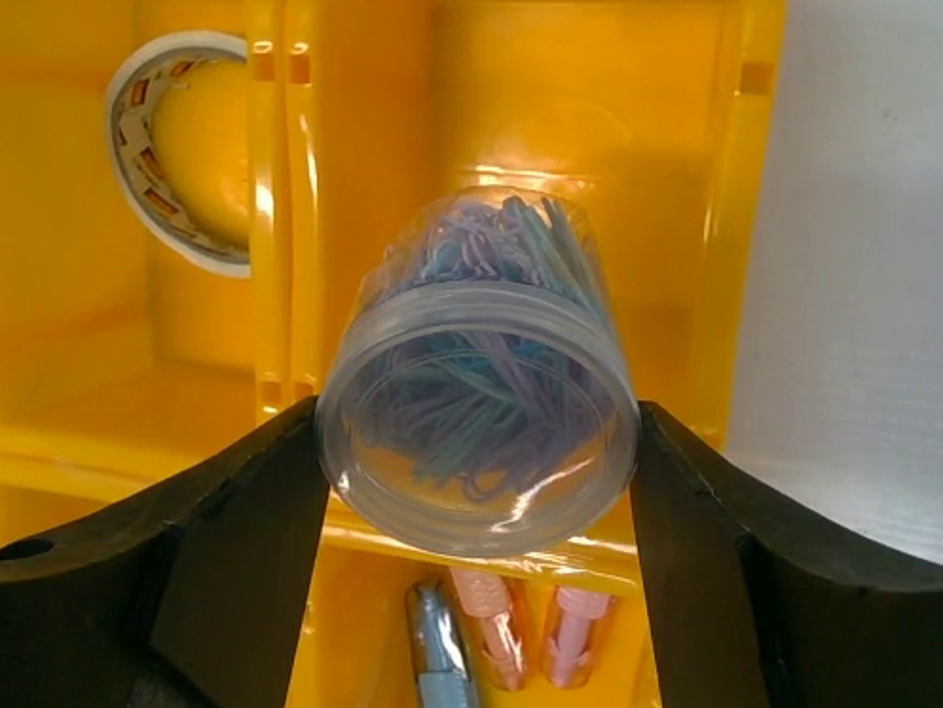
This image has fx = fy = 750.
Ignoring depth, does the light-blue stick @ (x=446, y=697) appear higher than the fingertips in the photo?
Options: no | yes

no

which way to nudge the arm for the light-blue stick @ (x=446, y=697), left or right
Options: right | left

left

